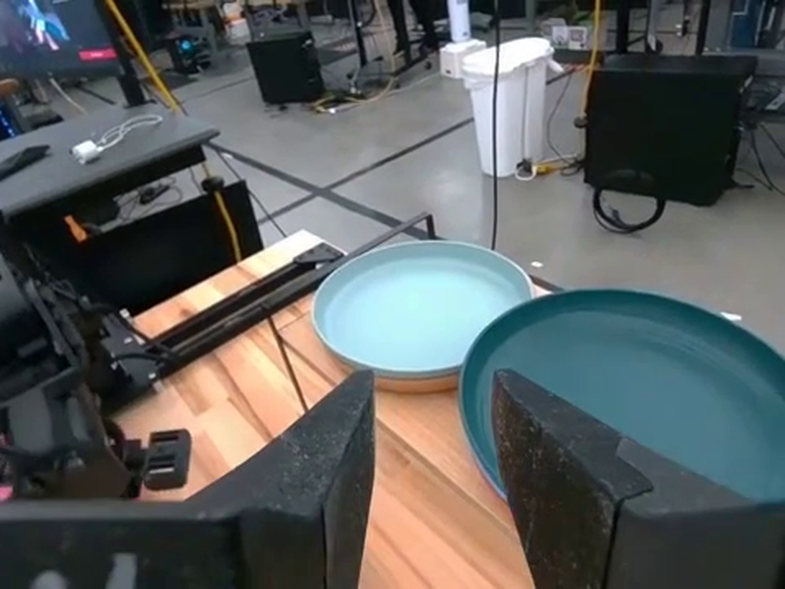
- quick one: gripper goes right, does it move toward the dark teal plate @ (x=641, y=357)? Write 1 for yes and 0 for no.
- 1
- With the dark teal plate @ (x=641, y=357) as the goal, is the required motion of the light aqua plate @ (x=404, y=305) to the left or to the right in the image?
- Right.
